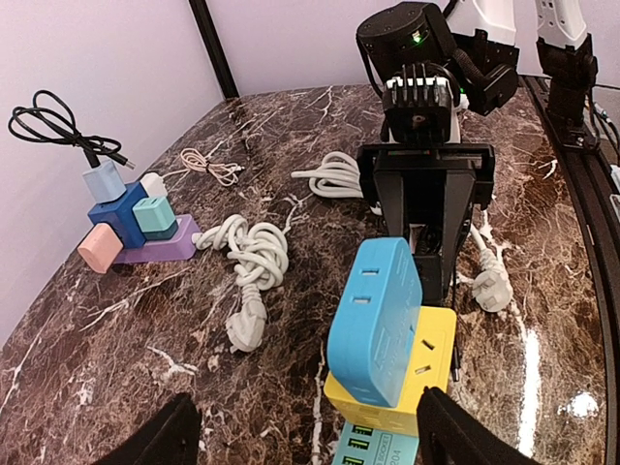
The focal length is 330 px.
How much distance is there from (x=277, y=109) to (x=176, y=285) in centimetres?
43.3

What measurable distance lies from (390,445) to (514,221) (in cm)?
25.6

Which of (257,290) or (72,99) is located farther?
(72,99)

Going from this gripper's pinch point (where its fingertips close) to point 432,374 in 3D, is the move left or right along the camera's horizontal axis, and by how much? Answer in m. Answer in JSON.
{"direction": "right", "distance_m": 0.059}

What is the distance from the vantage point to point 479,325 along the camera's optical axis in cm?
23.7

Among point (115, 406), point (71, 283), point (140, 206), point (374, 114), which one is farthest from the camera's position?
point (374, 114)

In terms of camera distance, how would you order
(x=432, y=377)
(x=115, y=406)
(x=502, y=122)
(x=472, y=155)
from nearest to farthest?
(x=432, y=377) < (x=472, y=155) < (x=115, y=406) < (x=502, y=122)

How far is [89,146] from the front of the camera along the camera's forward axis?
12.24 inches

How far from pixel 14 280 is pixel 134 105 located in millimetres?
414

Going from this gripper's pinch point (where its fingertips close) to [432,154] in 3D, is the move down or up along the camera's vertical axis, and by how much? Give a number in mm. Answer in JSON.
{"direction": "up", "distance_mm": 107}

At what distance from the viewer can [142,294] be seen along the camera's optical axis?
0.355m

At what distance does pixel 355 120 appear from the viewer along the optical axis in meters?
0.528

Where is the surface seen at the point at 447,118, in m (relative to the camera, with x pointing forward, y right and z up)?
(0.154, 0.075, 0.060)

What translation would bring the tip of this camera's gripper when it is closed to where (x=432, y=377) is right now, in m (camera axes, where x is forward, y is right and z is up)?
(0.045, 0.058, -0.013)

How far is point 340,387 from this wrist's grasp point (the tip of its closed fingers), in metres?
0.058

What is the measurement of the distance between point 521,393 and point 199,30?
3.090ft

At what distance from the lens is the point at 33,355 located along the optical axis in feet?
1.061

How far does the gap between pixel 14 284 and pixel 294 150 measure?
513mm

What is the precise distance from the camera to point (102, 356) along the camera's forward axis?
0.303 m

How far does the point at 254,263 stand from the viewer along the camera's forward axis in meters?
0.295

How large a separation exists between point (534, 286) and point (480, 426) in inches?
9.53

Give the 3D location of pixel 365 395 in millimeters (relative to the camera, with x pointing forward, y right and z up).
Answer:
(120, 25, -64)

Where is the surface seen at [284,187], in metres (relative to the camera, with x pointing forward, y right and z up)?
(0.437, -0.024, 0.062)

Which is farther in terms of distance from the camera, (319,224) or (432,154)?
(319,224)

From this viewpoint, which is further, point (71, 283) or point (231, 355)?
point (71, 283)

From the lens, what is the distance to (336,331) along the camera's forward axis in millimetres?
112

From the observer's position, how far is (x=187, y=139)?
0.658 m
